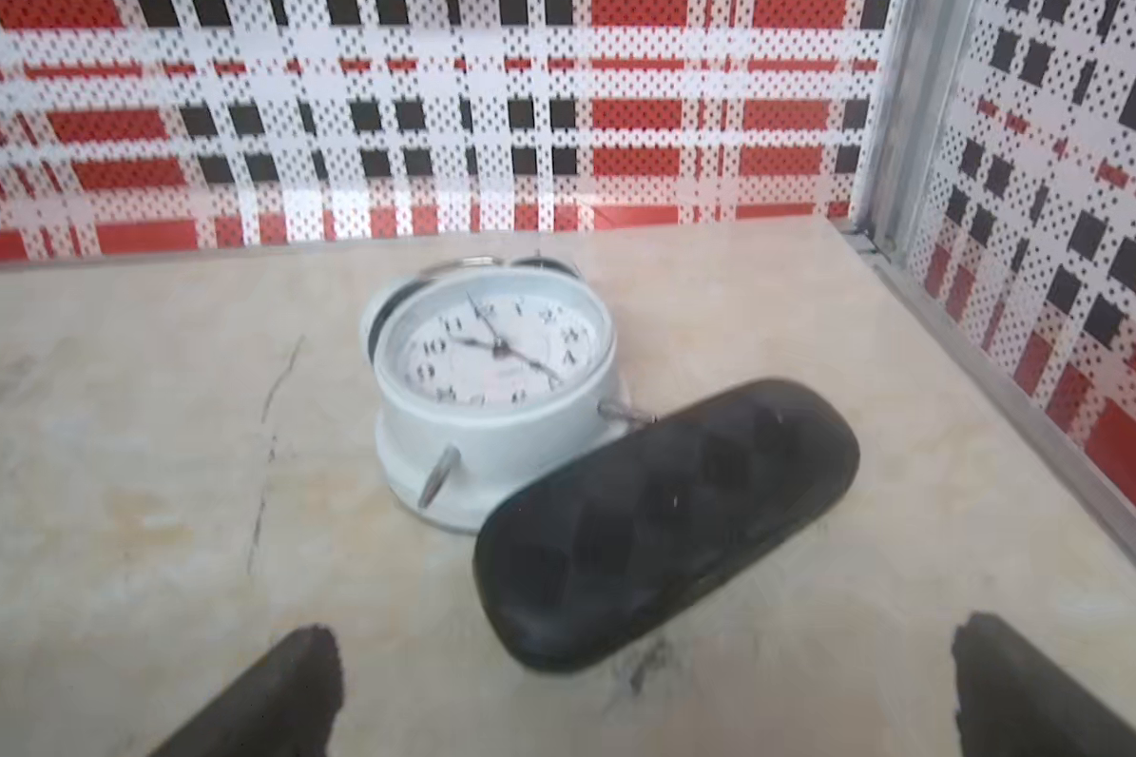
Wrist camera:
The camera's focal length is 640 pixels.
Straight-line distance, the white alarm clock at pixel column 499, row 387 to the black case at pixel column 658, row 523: 84 mm.
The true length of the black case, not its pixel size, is 162 mm.
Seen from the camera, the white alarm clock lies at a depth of 263 mm.
